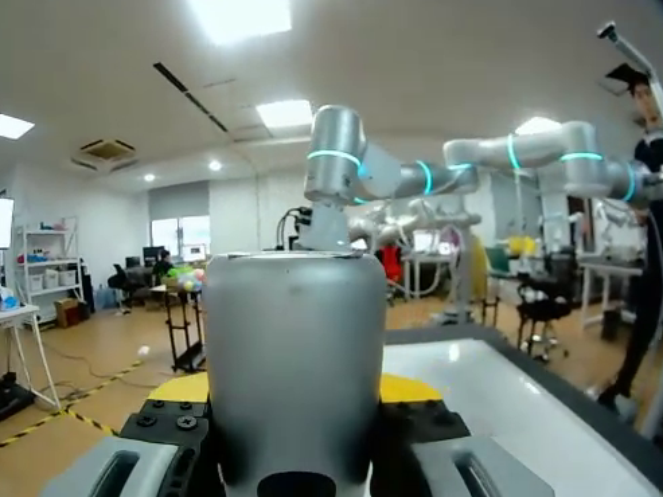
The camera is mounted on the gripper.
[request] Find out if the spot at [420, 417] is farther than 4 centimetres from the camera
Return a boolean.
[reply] true
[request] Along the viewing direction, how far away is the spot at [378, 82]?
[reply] 254 centimetres, roughly.
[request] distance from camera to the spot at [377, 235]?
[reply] The spot at [377, 235] sits about 174 centimetres away.
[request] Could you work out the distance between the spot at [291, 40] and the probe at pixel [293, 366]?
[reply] The distance is about 242 centimetres.
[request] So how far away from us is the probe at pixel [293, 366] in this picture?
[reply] The camera is 6 centimetres from the probe at pixel [293, 366].
